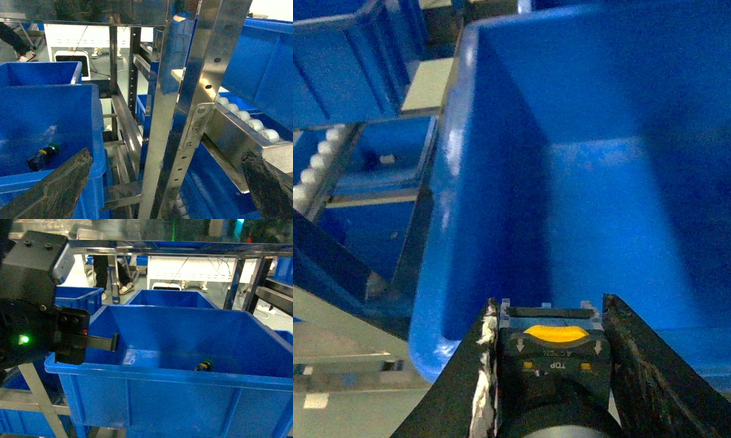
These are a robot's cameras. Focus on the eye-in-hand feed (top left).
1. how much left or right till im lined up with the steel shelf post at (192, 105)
The left-right offset of the steel shelf post at (192, 105) with respect to the end effector is 6.9 centimetres right.
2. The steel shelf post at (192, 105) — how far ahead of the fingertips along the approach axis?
Depth-wise, along the approach, the steel shelf post at (192, 105) lies in front of the fingers by 23.1 centimetres.
